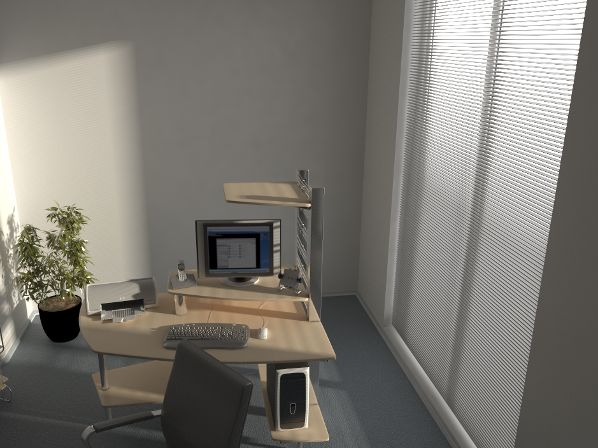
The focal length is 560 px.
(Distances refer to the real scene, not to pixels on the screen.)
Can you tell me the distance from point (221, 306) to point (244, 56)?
220cm

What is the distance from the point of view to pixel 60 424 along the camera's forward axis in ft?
11.8

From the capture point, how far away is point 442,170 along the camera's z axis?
11.9 feet

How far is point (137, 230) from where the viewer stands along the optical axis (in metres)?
4.97

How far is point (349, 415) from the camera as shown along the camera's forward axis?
3722mm

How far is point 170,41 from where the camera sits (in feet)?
14.9

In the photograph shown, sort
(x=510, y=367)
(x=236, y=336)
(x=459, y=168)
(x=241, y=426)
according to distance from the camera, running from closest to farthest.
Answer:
(x=241, y=426) < (x=510, y=367) < (x=236, y=336) < (x=459, y=168)

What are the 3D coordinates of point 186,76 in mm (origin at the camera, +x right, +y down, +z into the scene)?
(-925, -1215, 4646)

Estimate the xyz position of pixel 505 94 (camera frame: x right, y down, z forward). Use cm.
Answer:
(104, -65, 285)

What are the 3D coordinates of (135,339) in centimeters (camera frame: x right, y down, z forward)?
(-93, 65, 318)

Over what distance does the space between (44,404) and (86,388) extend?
0.93ft

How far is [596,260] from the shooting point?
7.03 feet

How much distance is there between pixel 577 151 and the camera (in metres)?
2.23

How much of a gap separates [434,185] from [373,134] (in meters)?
1.21

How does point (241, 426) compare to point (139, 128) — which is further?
point (139, 128)

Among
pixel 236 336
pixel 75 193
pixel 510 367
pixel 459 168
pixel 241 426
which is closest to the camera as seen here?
pixel 241 426

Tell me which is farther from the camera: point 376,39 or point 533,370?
point 376,39

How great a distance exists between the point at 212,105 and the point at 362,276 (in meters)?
2.08

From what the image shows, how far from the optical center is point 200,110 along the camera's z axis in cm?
475

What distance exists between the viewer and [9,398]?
151 inches

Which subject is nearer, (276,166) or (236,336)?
(236,336)

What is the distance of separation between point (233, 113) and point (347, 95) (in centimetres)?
100

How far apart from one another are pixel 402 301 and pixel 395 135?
131 cm
